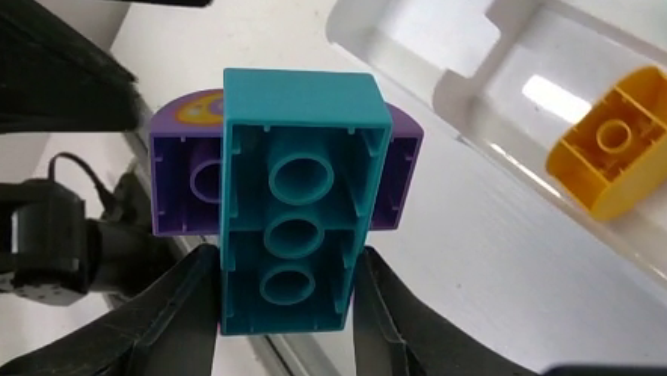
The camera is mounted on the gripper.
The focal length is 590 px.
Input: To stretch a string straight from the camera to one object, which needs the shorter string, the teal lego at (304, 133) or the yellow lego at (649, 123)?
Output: the teal lego
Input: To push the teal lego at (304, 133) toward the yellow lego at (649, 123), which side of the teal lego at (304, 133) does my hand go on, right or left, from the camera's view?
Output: left
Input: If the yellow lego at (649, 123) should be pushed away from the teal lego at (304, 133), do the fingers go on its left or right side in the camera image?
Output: left
